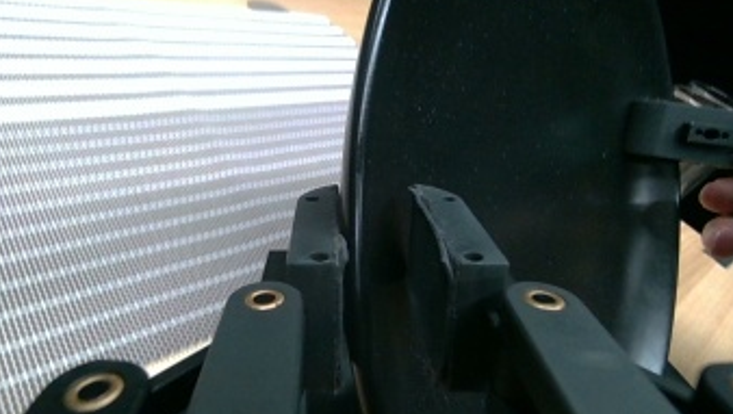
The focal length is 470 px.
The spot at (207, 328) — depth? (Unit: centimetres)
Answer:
19 cm.
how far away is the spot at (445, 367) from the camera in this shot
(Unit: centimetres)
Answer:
8 cm.
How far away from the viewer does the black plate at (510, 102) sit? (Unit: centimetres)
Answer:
16 cm.
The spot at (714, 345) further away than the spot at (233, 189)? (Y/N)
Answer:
Y.
